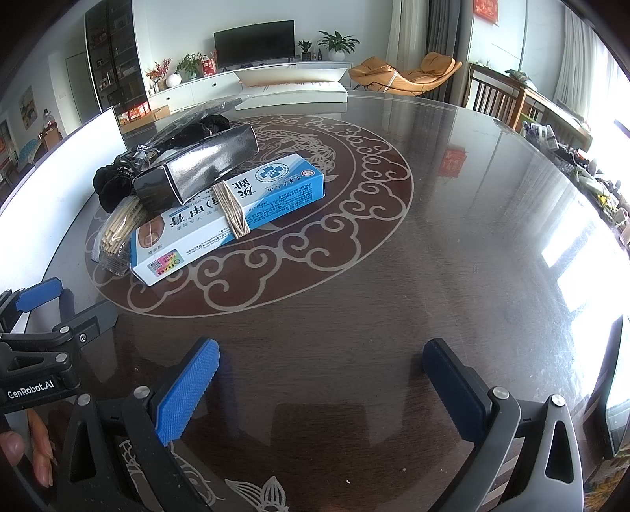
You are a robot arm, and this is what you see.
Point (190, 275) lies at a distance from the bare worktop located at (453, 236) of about 190 millimetres.
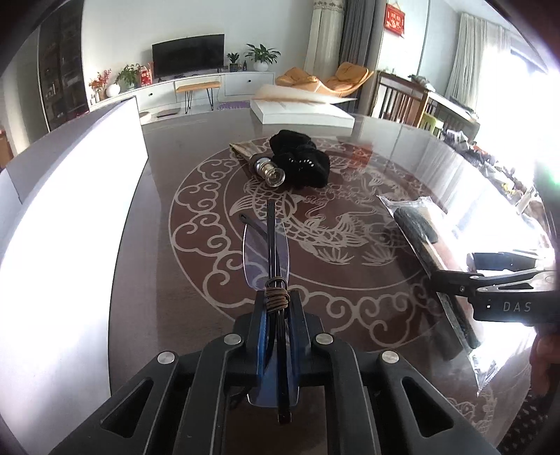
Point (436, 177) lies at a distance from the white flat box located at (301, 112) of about 292 millimetres.
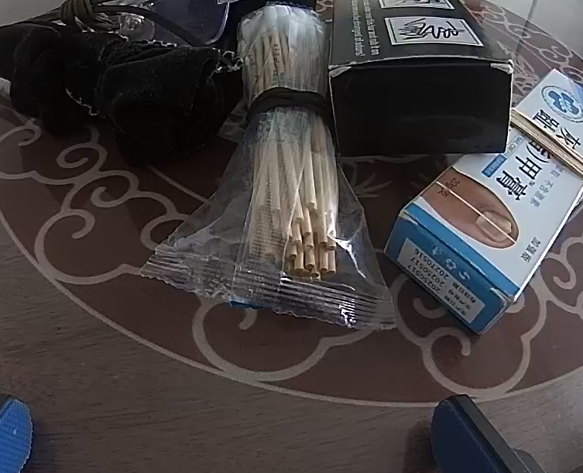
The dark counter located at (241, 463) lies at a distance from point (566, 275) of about 128 millimetres.
